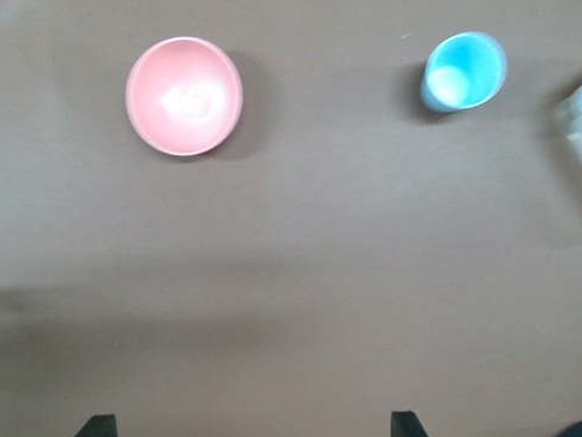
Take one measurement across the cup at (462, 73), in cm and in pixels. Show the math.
Physical span ≈ 8.1 cm
Opposite edges: (455, 35), (469, 107)
Apparent span = √((469 - 455)² + (107 - 35)²) = 73 px
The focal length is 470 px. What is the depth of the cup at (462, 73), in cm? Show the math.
Distance from the camera = focal length · physical span / apparent span = 470 · 8.1 / 73 = 52.2 cm
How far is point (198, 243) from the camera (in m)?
0.610
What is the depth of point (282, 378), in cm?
62.0
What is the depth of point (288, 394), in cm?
62.1
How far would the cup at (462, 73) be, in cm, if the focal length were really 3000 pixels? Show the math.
Distance from the camera = focal length · physical span / apparent span = 3000 · 8.1 / 73 = 332.9 cm
